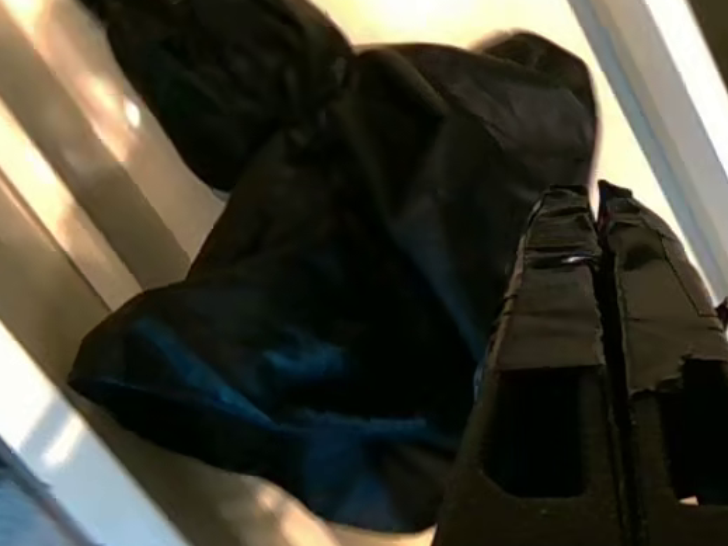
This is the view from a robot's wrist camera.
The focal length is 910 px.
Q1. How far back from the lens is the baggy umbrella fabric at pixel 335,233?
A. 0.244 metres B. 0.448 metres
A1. A

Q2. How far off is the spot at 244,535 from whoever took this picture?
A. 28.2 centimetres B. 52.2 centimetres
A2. A

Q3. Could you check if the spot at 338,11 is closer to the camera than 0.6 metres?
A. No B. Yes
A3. B

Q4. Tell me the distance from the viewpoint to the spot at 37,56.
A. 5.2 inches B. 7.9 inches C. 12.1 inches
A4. C

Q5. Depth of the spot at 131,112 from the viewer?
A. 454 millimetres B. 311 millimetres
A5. B

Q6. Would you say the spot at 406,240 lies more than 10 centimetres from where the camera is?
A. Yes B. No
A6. A

